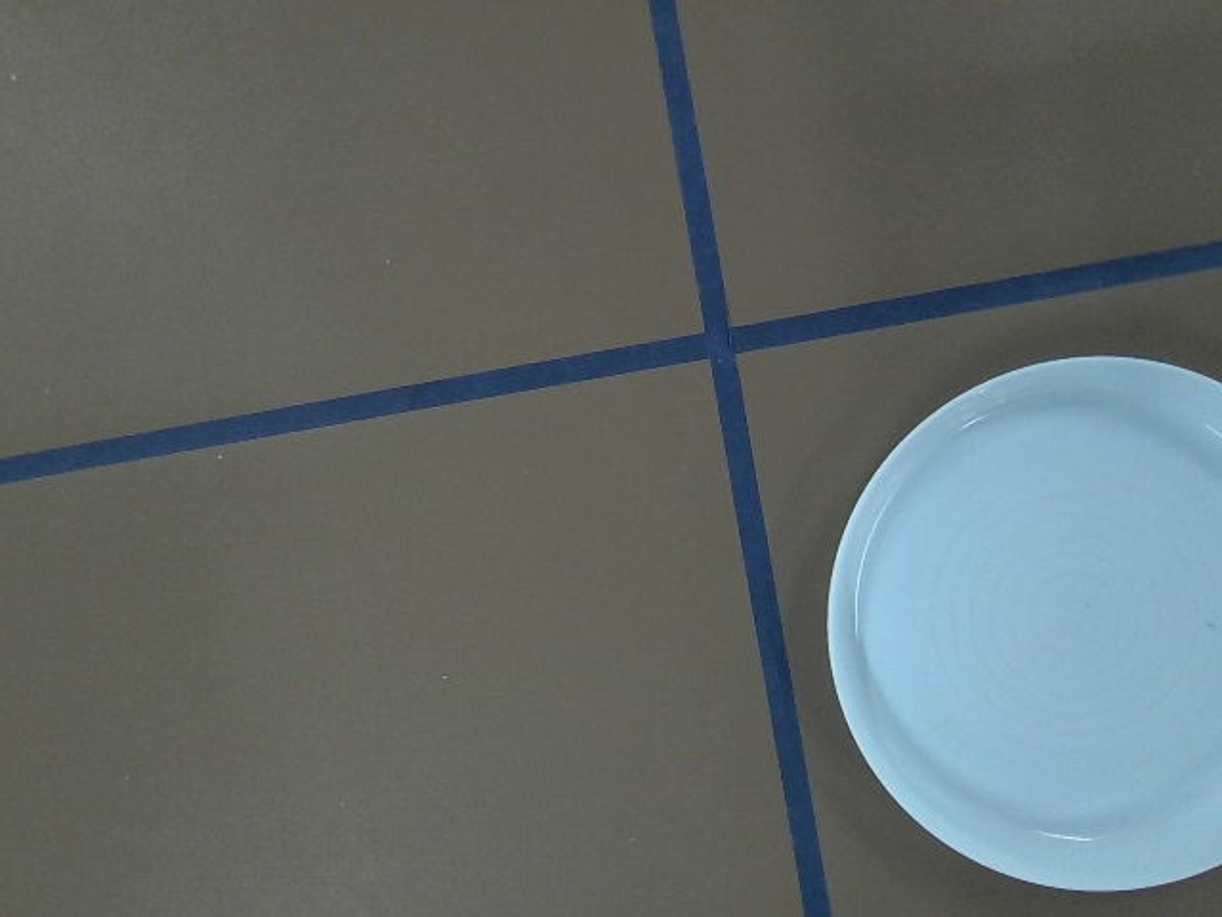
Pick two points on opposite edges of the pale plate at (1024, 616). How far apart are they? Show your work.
Physical size ~ 18.4 cm
Edges: (1025, 369), (1025, 877)
Size in the image = 877 - 369 = 508 px
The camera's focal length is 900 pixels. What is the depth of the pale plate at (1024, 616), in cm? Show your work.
Depth = focal length * physical size / size in the image = 900 * 18.4 / 508 = 32.6 cm
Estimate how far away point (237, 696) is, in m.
0.36
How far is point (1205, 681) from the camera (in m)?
0.33
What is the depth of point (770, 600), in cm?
34.3
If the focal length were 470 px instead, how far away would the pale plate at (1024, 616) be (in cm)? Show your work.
Depth = focal length * physical size / size in the image = 470 * 18.4 / 508 = 17.0 cm
